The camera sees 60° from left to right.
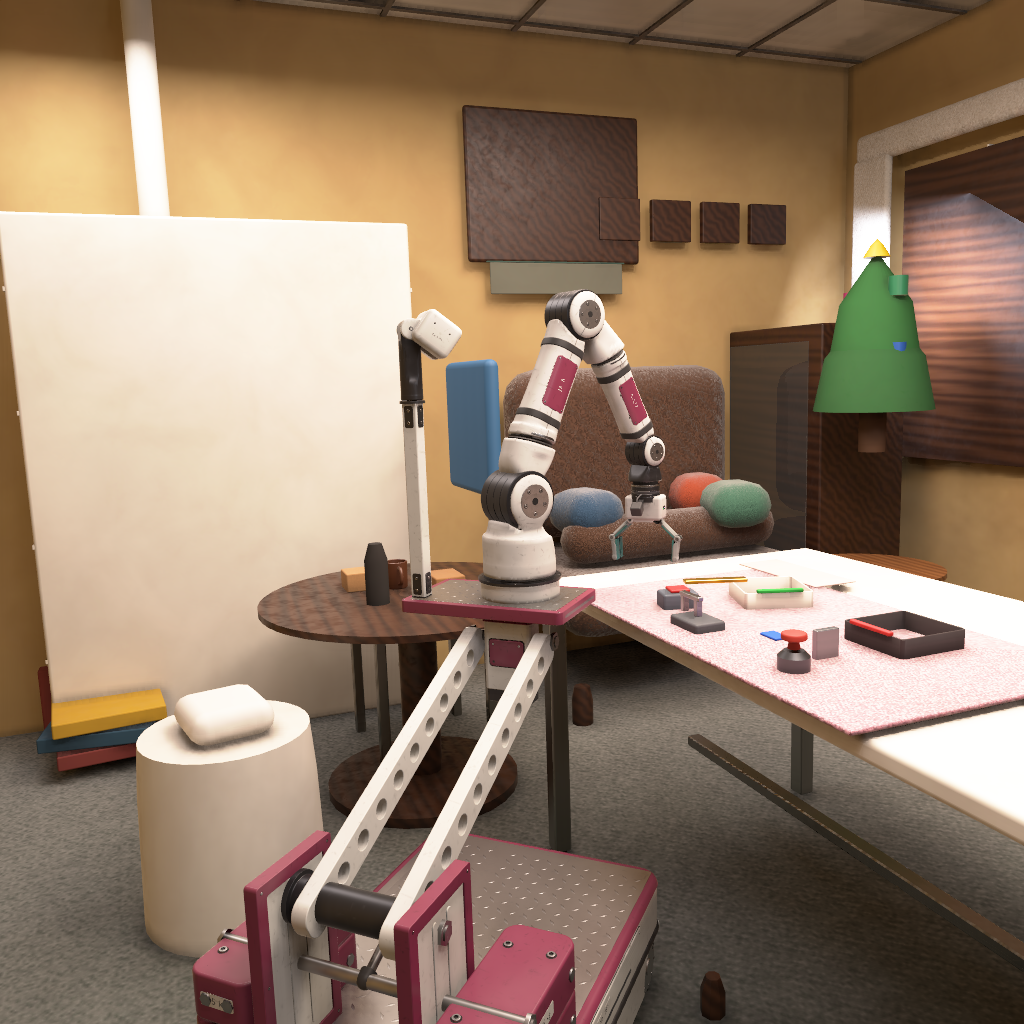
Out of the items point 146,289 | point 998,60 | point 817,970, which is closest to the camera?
point 817,970

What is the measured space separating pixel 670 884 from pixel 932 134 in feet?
10.482

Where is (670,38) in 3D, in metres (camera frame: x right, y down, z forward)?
(0.684, -2.042, 3.842)

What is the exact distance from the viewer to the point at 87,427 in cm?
300.8

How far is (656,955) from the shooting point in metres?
1.960

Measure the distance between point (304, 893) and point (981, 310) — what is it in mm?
3516

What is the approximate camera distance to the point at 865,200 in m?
4.072

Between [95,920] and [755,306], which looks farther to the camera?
[755,306]

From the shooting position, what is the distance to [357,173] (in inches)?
139.88

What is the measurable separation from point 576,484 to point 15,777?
230.3cm

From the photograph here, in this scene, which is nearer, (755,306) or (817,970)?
(817,970)

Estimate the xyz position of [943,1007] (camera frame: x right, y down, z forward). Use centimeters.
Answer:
(85.8, 98.5, 177.1)

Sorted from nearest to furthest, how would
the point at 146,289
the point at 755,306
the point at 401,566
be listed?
1. the point at 401,566
2. the point at 146,289
3. the point at 755,306

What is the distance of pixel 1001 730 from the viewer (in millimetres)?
1283

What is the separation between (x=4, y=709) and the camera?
333.8 cm

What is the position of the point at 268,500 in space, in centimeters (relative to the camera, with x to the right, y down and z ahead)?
(-88.9, -4.2, 325.2)

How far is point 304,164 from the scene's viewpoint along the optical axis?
3477 mm

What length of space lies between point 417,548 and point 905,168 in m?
3.409

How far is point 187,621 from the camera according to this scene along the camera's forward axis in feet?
10.509

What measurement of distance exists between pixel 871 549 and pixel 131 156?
11.066 feet

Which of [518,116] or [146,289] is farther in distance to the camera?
[518,116]

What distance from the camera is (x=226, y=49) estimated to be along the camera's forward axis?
3.327 metres

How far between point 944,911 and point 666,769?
123.4 centimetres
